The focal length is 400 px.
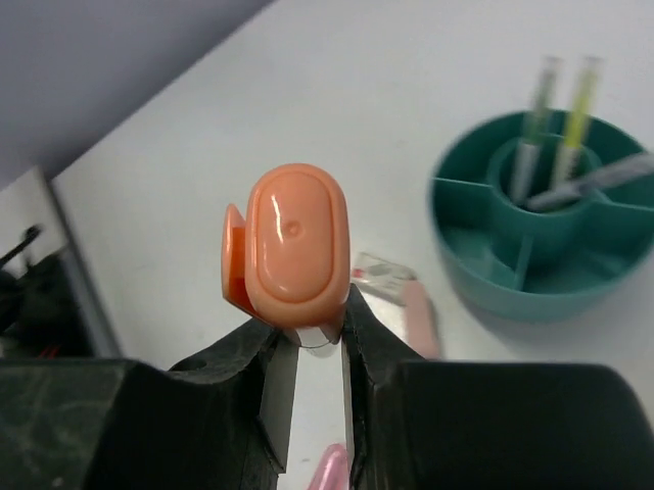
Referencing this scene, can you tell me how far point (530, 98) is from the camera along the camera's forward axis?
41.5 cm

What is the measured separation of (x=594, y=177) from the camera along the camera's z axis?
226 millimetres

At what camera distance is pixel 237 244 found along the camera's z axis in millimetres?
90

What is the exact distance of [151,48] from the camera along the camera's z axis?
61.0 centimetres

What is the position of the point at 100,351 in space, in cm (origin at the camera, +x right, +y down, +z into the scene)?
(-25.5, 11.9, 43.1)

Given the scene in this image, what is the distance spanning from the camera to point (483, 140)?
1.028 feet

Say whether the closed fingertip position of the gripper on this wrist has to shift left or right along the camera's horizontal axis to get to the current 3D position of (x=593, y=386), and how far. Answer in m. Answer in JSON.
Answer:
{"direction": "right", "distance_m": 0.027}

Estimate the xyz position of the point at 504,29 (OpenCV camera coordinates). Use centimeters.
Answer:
(19.8, -25.1, 46.7)

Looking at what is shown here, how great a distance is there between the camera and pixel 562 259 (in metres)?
0.293

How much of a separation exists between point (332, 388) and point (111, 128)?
565 millimetres

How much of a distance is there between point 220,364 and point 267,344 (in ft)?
0.058

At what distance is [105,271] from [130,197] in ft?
0.346

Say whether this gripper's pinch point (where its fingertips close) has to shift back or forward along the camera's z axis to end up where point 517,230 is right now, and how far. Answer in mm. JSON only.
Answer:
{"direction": "forward", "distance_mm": 118}

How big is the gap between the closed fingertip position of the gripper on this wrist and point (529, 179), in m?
0.197

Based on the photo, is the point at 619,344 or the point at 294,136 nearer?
the point at 619,344

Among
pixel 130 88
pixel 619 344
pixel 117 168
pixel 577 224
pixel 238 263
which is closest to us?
pixel 238 263

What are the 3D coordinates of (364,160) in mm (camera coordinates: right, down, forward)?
(31, -90, 444)

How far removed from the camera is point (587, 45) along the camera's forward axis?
424 mm

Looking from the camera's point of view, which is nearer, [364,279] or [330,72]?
[364,279]

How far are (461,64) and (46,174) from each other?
635mm

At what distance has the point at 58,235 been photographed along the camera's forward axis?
53.2cm

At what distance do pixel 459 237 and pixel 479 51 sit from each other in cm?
25.7

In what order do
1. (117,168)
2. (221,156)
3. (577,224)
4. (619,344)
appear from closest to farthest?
(577,224) → (619,344) → (221,156) → (117,168)

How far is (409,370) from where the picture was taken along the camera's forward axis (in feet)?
0.127

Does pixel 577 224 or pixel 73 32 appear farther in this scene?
pixel 73 32

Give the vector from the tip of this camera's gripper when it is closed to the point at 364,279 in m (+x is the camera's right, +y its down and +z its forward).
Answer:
(0.032, 0.015, 0.218)

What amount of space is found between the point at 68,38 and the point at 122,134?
13.6cm
